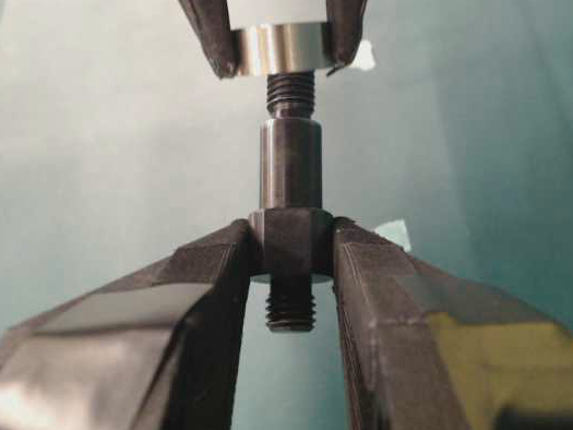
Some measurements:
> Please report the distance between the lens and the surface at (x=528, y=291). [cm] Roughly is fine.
22
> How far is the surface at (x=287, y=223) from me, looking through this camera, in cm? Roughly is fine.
15
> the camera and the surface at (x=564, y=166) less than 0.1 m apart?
no
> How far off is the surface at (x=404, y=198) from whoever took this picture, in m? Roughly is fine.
0.24
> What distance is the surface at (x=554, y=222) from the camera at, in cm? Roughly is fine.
23
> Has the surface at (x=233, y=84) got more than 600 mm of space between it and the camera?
no
